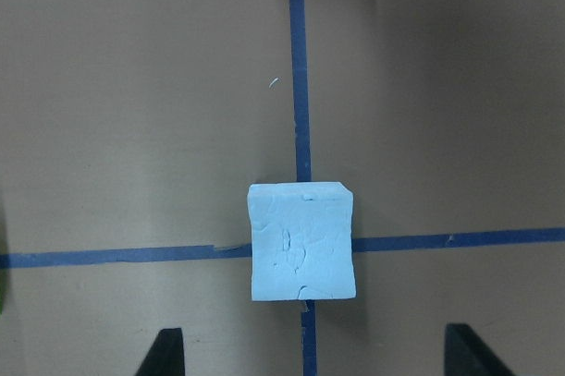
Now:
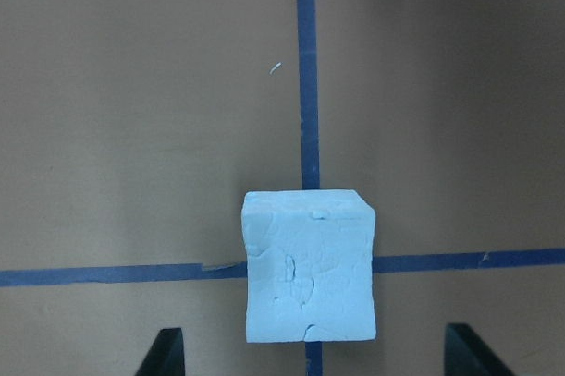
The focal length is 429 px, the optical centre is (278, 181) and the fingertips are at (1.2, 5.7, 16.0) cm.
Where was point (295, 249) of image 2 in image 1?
[290, 224]
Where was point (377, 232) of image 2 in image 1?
[358, 214]
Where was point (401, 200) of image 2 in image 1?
[379, 189]
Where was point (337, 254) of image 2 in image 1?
[323, 228]
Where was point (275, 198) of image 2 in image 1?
[274, 187]
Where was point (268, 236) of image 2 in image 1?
[269, 214]
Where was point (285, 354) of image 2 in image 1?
[284, 323]
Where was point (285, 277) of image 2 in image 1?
[282, 247]
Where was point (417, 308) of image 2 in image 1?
[395, 281]
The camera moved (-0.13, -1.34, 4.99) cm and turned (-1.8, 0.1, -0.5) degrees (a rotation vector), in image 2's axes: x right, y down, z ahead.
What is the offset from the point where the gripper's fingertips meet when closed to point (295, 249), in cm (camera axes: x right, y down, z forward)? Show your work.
In image 1: (290, 224)
Lens distortion: small
With the camera's turn undone = (290, 224) rotated by (1.8, -0.1, 0.5) degrees = (289, 211)
Shift in y = 211 - 249 = -38 px
Pixels from centre = 211 - 181 = 30 px
Depth = (focal length * move down - pixels from centre * move ahead) / shift = (429 * (-1.34) - 30 * 4.99) / (-38) = (-574.86 - 149.7) / (-38) = -724.56 / (-38) = 19.1 cm
Right of the camera = (x - centre x) * depth / focal length = (295 - 278) * 19.1 / 429 = 0.8 cm
Down from the camera = (y - centre y) * depth / focal length = (249 - 181) * 19.1 / 429 = 3.0 cm
From the fingertips = (right, down, depth) - fingertips = (0.8, 3.0, 19.1) - (1.2, 5.7, 16.0) = (-0.4, -2.7, 3.1) cm
Is that point where the fingertips would close? no
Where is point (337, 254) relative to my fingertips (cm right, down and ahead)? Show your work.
In image 1: (323, 228)
Lens distortion: small
With the camera's turn undone = (323, 228) rotated by (1.8, -0.1, 0.5) degrees = (322, 215)
Shift in y = 215 - 254 = -39 px
Pixels from centre = 215 - 181 = 34 px
Depth = (focal length * move down - pixels from centre * move ahead) / shift = (429 * (-1.34) - 34 * 4.99) / (-39) = (-574.86 - 169.66) / (-39) = -744.52 / (-39) = 19.1 cm
Right of the camera = (x - centre x) * depth / focal length = (337 - 278) * 19.1 / 429 = 2.6 cm
Down from the camera = (y - centre y) * depth / focal length = (254 - 181) * 19.1 / 429 = 3.3 cm
From the fingertips = (right, down, depth) - fingertips = (2.6, 3.3, 19.1) - (1.2, 5.7, 16.0) = (1.4, -2.4, 3.1) cm
Is that point where the fingertips would close? no
